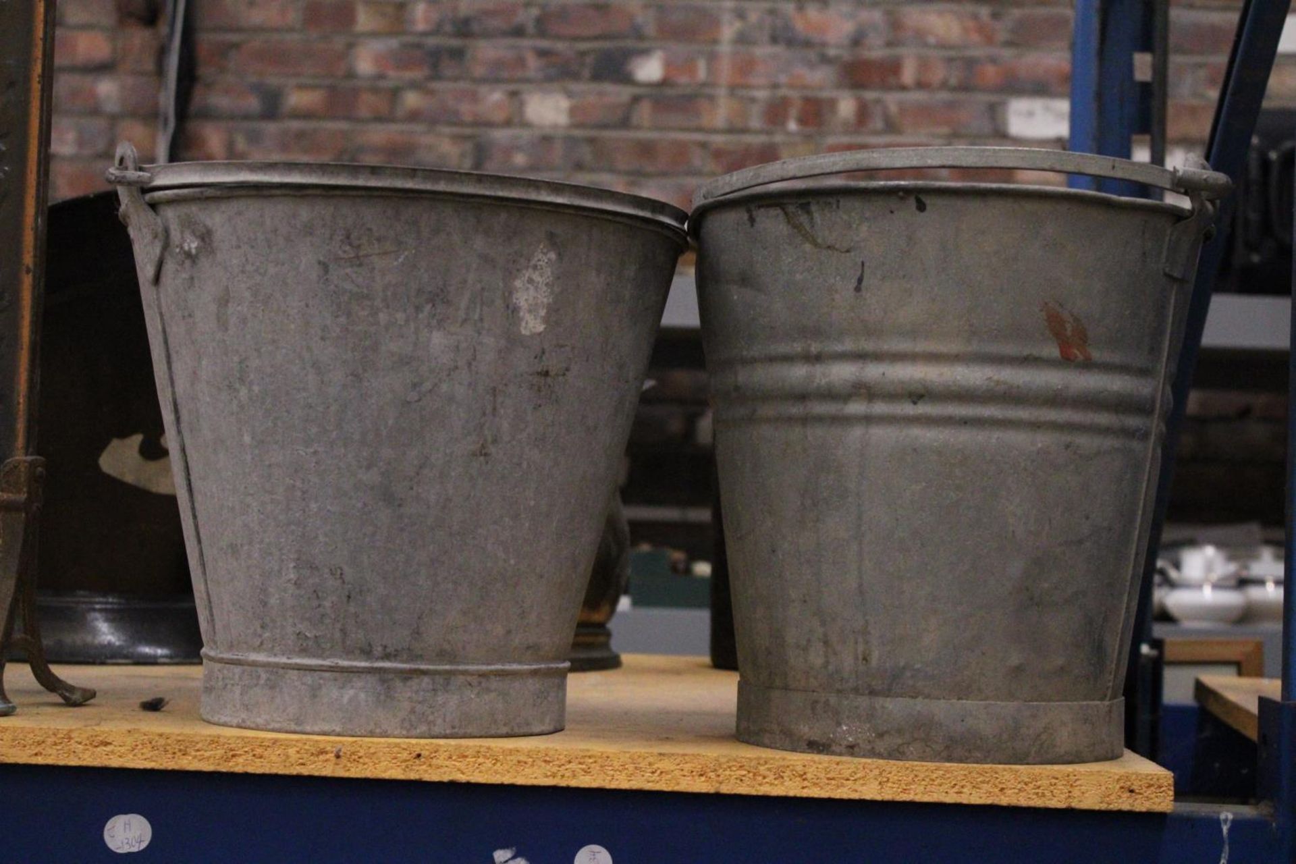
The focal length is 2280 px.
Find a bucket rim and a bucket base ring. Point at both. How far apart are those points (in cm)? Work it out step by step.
Bucket rim: pixel (407, 184), depth ≈ 120.2 cm
Bucket base ring: pixel (929, 727), depth ≈ 120.7 cm
Difference across the image ≈ 39.7 cm
Depth difference = 120.7 - 120.2 = 0.5 cm
Total distance = √(difference across the image² + depth difference²) = √(39.7² + 0.5²) = 39.7 cm
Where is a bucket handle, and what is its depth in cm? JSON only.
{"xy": [1004, 158], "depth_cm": 120.4}
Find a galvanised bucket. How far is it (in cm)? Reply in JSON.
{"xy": [939, 443], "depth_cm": 120.4}
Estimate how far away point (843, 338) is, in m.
1.22
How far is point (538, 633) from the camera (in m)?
1.26
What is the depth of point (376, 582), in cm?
122.4
